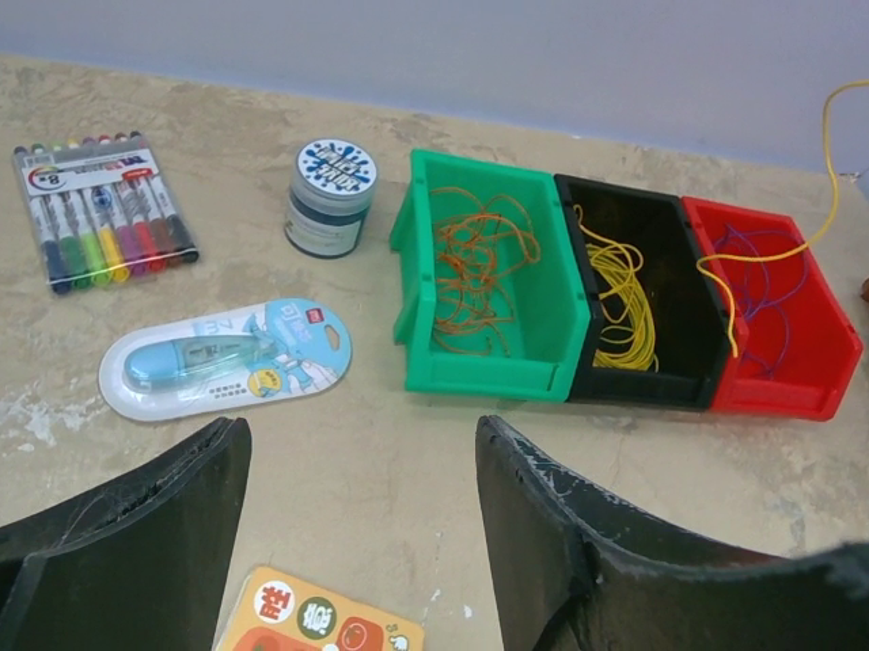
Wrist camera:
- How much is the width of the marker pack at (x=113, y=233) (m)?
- 0.097 meters
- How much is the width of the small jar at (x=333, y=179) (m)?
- 0.060 meters
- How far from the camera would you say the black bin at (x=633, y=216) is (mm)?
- 507 millimeters
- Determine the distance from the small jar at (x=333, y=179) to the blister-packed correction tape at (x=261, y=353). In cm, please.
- 13.5 centimeters
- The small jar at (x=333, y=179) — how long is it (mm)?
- 90 millimeters
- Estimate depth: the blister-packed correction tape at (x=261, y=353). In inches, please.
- 15.8 inches
